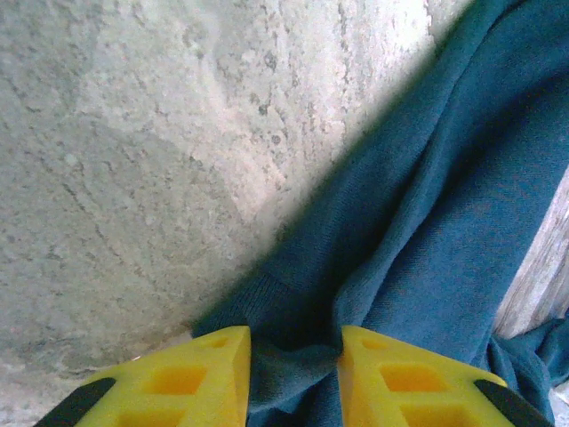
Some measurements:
The surface at (202, 368) closer than the surface at (271, 225)? (yes/no)
=> Yes
The surface at (234, 386) closer than the surface at (384, 161)? (yes/no)
=> Yes
What's the range from the camera to the surface at (246, 308)? A rough figure will do. Tell me briefly.
=> Roughly 9cm from the viewpoint.
distance camera the surface at (196, 299)
A rough figure will do. Tell me briefly.
=> 9cm from the camera.
What's the z-distance of the surface at (366, 12) from the camera? A rough figure will do. Tell me briefly.
=> Estimated at 8cm.
